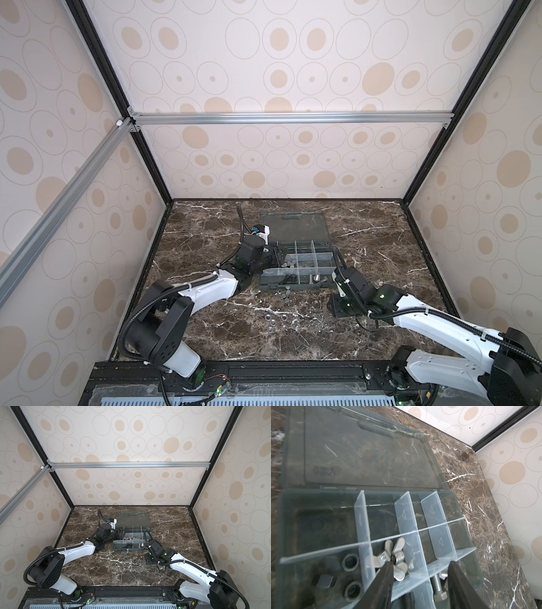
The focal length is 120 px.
**Looking at the wrist camera feed, what's the up/down separation between the organizer box near (281,522) and the gripper's pointing line?**
Up 0.6 inches

**Does the organizer box near (281,522) appear on the left or right relative to the tool tip?**
Left

**how much further forward from the gripper tips to the organizer box near (281,522)**
1.4 inches

